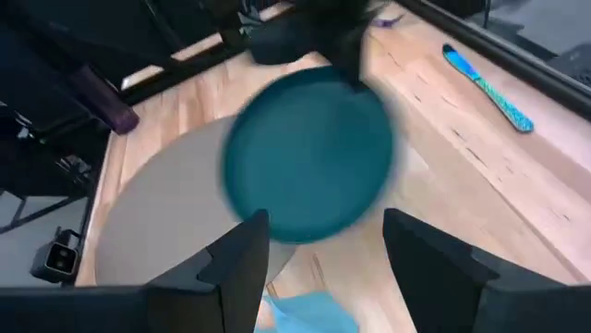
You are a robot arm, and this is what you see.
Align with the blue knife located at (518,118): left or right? Right.
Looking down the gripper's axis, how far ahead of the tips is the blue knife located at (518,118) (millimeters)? 286 millimetres.
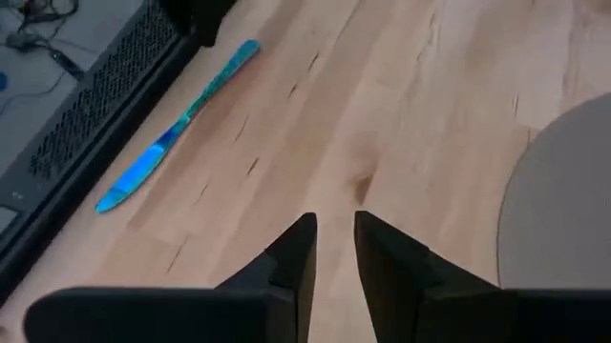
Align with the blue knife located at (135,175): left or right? Left.
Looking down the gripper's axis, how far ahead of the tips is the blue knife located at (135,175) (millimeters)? 163 millimetres.
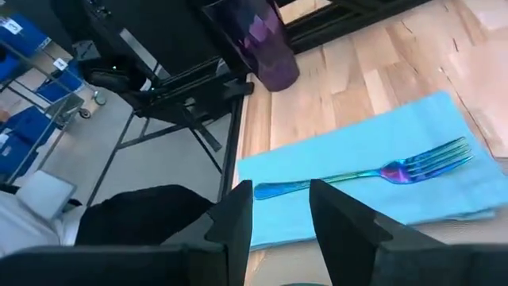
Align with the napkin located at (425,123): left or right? Right.
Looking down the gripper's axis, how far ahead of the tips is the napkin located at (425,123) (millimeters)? 131 millimetres.
